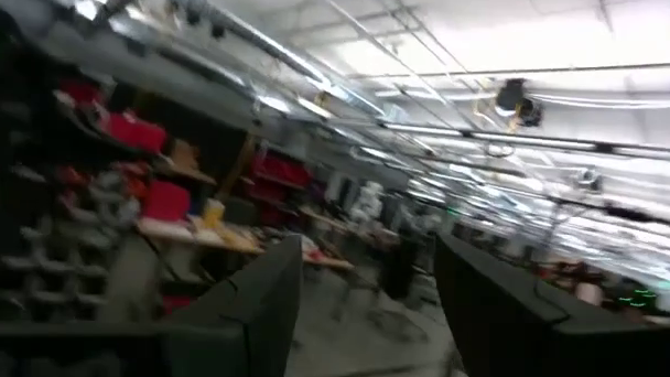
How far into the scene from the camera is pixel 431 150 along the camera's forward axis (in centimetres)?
489.4

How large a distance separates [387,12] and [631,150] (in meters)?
2.33

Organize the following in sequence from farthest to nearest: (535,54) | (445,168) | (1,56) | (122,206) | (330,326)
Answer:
(445,168) > (330,326) > (535,54) > (122,206) > (1,56)

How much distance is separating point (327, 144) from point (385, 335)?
270.7cm

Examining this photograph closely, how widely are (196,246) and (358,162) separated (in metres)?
3.29

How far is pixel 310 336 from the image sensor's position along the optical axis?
3.20 meters

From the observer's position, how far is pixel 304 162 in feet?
16.85

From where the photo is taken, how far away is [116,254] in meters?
2.10

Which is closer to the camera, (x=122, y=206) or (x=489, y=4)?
(x=122, y=206)

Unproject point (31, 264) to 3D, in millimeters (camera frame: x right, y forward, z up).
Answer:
(-1556, 1782, -386)

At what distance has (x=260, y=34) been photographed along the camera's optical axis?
3.81m

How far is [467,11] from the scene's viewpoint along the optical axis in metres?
2.77

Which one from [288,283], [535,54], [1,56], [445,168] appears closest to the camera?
[288,283]

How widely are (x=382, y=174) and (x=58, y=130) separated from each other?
4.99 meters

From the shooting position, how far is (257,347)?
64mm

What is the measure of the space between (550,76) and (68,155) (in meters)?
3.86

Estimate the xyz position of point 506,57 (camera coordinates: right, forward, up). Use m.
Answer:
(1.550, 3.203, 1.182)

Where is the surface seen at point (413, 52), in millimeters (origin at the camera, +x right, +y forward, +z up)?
(777, 3501, 1344)

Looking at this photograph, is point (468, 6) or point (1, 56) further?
point (468, 6)

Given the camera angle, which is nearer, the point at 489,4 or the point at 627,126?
the point at 489,4

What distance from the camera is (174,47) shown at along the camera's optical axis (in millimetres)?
4284

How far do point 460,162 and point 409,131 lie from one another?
78.1cm

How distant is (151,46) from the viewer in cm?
420.9
